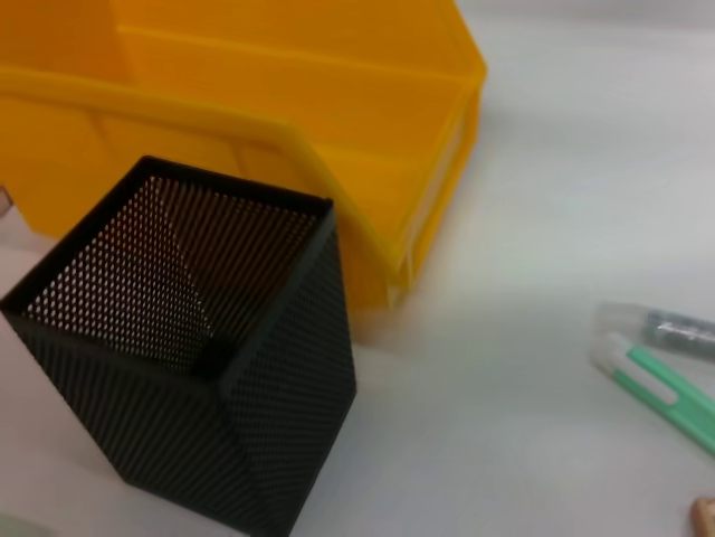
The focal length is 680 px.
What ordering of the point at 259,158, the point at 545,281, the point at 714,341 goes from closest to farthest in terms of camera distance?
the point at 259,158, the point at 714,341, the point at 545,281

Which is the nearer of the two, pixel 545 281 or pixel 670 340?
pixel 670 340

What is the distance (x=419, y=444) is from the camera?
0.877 ft

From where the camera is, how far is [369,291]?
0.27m

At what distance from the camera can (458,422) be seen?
272 mm

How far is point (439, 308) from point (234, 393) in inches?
6.02

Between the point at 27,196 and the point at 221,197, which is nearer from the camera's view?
the point at 221,197

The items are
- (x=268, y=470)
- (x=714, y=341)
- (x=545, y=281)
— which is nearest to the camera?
(x=268, y=470)

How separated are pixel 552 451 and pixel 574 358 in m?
0.04

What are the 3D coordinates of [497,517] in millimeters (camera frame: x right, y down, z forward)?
(53, 88, 246)

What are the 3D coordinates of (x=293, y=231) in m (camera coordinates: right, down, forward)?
(-0.019, -0.014, 0.226)

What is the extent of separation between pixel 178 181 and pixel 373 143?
0.16 metres

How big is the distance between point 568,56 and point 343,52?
169 mm

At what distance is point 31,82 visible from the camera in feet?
0.82

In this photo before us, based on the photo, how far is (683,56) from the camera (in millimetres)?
424

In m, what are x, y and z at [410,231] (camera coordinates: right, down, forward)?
(0.024, -0.016, 0.269)

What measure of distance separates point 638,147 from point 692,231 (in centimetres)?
6.5

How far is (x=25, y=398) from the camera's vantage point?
0.970 ft

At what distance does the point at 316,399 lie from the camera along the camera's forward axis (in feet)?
0.78

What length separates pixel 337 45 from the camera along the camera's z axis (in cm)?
34.0

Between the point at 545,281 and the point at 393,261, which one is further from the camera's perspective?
the point at 545,281

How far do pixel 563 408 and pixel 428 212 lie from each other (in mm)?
98

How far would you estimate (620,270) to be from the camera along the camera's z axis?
0.32 meters
